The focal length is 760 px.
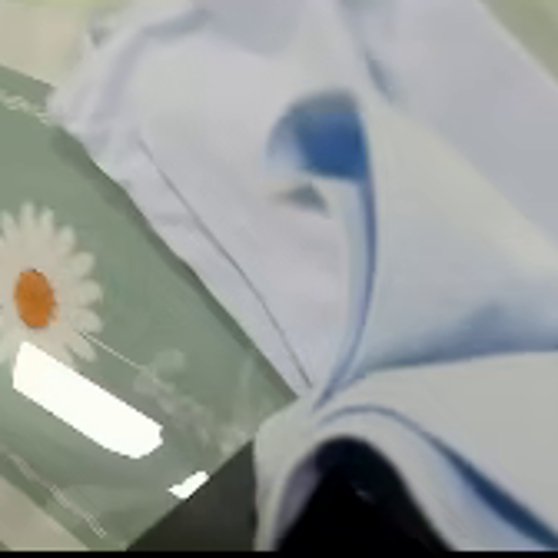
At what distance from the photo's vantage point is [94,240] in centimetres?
47.5

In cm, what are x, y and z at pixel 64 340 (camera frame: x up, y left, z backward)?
(-4.0, 14.1, -49.6)

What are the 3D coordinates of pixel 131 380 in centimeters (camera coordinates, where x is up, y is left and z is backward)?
(-6.3, 9.2, -46.8)

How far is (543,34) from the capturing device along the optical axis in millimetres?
325

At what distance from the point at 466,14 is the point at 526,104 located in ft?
0.155

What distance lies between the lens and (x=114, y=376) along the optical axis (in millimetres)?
475

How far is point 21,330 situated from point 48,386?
0.142 feet

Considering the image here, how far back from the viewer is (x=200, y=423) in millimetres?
442

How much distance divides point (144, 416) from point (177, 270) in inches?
3.79

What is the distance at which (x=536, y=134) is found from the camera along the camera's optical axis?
32.2 centimetres

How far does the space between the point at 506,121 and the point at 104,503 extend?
33.6cm

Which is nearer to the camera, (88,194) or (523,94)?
(523,94)

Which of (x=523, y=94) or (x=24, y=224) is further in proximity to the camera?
(x=24, y=224)

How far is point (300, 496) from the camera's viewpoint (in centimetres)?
15.6

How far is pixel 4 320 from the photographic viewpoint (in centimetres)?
52.3

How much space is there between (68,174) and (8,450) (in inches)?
7.74

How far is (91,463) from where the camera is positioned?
48.7cm

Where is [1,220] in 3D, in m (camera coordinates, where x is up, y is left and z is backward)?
(0.040, 0.189, -0.517)

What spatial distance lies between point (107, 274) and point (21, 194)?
0.090 metres

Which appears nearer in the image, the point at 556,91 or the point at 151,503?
the point at 556,91

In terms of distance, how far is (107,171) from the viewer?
1.477 ft
